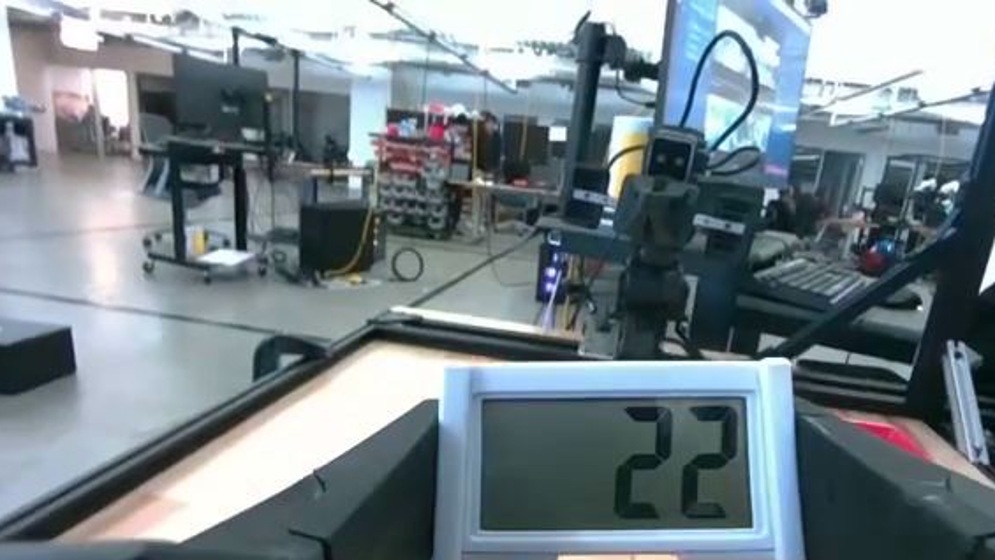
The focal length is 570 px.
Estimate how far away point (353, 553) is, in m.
0.064
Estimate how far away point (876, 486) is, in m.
0.074
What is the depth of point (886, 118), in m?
4.344
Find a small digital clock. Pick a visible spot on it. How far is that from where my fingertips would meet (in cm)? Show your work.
Where the fingertips would meet: pixel (614, 422), depth ≈ 11.0 cm
Small digital clock: pixel (613, 456), depth ≈ 9.5 cm
Forward = object depth − fingertip depth = 9.5 − 11.0 = -1.5 cm
Right of the fingertips ≈ -0.1 cm
Down from the fingertips ≈ 0.3 cm
Distance = √(forward² + right² + down²) = √((-1.5)² + (-0.1)² + 0.3²) = 1.5 cm
